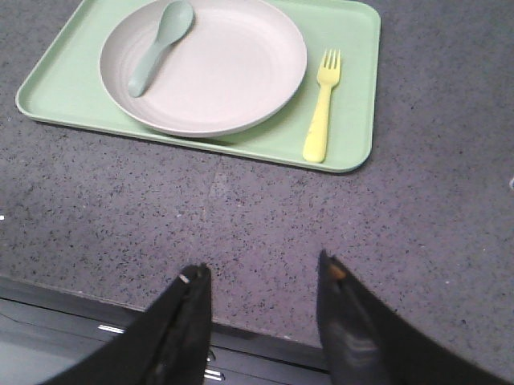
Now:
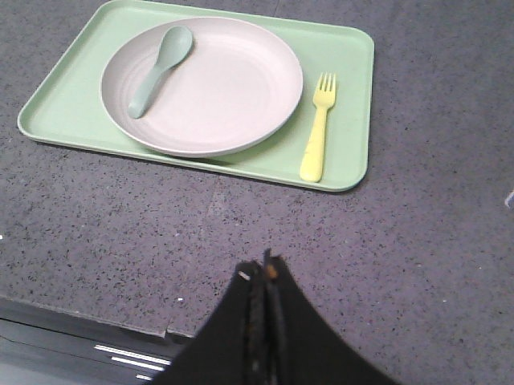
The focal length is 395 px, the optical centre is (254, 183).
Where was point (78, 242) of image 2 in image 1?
[79, 223]
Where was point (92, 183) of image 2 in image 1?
[93, 163]
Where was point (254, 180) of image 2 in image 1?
[256, 160]
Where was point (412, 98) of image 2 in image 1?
[419, 76]
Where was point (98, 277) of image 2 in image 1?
[100, 258]
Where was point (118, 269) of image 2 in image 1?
[120, 250]
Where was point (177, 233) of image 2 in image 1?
[178, 214]
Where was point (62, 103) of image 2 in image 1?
[60, 81]
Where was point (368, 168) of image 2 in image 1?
[372, 148]
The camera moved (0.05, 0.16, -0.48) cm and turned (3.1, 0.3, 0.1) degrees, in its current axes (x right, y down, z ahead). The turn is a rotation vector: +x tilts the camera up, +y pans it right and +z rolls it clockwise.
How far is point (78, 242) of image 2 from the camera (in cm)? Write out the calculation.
Same point in image 1: (79, 223)
Lens distortion: small
With the camera's turn undone = (79, 223) rotated by (-3.1, -0.3, -0.1) degrees = (75, 245)
Shift in x = 75 - 78 = -3 px, too small to triangulate
Depth by eye ≈ 35.8 cm
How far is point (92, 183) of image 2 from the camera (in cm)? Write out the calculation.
Same point in image 1: (93, 163)
Lens distortion: small
With the camera's turn undone = (93, 163) rotated by (-3.1, -0.3, -0.1) degrees = (91, 185)
Shift in y = 185 - 183 = 2 px, too small to triangulate
Depth by eye ≈ 39.5 cm
